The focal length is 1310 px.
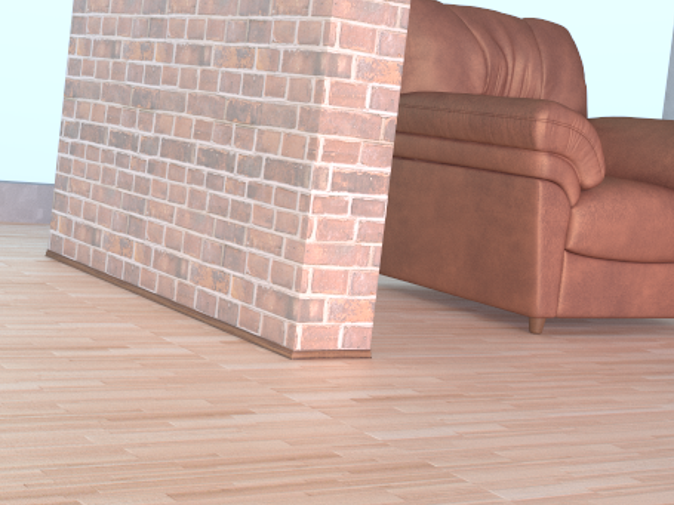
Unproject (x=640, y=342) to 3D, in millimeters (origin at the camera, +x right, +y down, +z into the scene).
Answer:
(828, 246, 3579)

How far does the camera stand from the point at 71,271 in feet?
12.2

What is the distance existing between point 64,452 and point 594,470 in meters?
0.85

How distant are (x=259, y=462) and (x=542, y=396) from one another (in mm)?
904

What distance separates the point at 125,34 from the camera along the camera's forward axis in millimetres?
3573

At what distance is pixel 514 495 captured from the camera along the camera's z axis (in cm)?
197

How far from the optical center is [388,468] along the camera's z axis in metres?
2.04

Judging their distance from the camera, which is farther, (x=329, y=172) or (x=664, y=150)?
(x=664, y=150)

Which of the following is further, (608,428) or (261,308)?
(261,308)

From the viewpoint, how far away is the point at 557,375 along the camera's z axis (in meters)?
2.97

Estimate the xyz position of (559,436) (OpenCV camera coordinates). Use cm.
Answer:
(40, 33, 238)

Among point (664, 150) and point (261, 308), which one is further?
point (664, 150)

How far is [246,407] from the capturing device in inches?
91.8

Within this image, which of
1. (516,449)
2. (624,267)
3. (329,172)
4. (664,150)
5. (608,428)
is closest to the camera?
(516,449)

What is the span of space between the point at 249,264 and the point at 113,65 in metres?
0.95

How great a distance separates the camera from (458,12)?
4.14 m

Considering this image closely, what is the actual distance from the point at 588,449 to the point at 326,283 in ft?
2.46

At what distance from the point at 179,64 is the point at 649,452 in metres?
1.58

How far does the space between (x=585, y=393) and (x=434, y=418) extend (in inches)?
20.6

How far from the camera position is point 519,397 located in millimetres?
2680

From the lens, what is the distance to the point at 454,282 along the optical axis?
12.3ft

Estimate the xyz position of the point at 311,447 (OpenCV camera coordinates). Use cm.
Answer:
(-4, 31, 211)

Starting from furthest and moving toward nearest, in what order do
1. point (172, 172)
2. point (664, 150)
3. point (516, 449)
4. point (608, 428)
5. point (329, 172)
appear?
point (664, 150)
point (172, 172)
point (329, 172)
point (608, 428)
point (516, 449)
